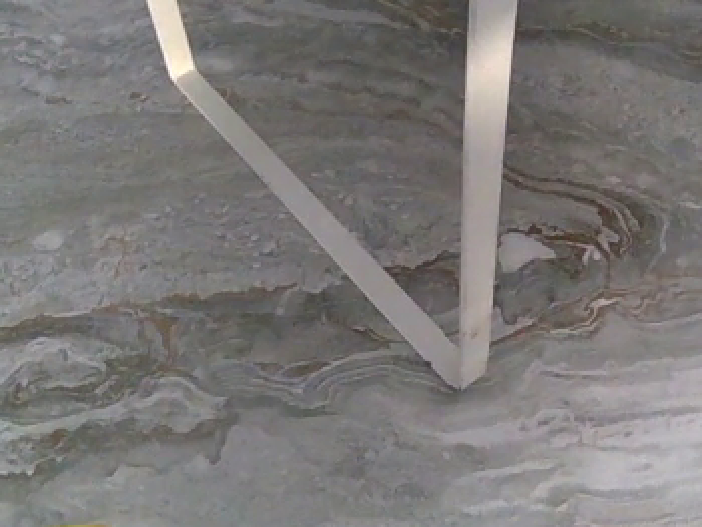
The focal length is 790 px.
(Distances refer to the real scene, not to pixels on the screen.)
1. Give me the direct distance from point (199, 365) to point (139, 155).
About 4.3 in
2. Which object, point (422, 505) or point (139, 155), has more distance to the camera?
Point (139, 155)
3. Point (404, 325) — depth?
About 11.0 in
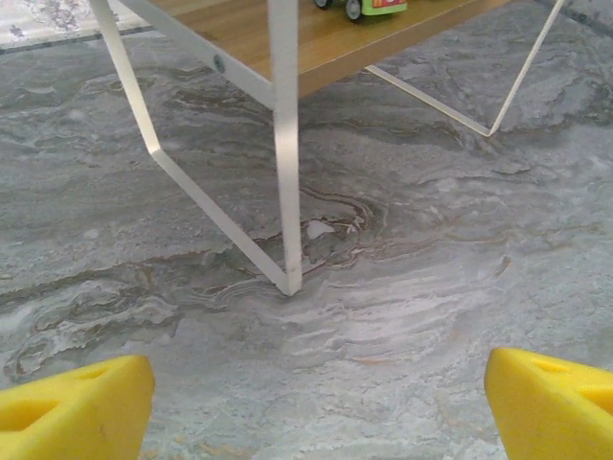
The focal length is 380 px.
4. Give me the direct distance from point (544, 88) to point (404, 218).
About 12.1 in
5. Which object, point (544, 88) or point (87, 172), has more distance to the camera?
Point (544, 88)
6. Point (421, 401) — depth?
About 9.0 in
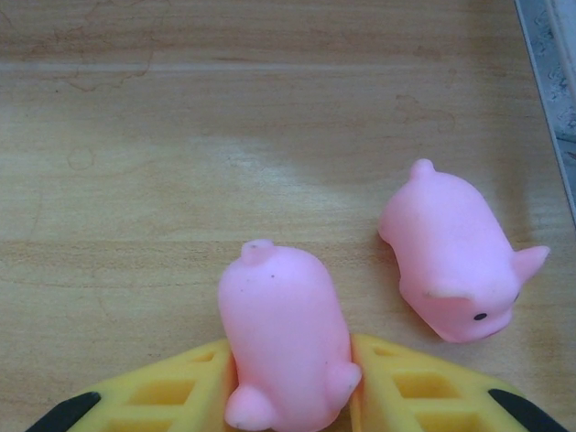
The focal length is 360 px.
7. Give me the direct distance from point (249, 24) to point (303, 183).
About 2.9 in
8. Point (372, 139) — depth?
About 5.0 in
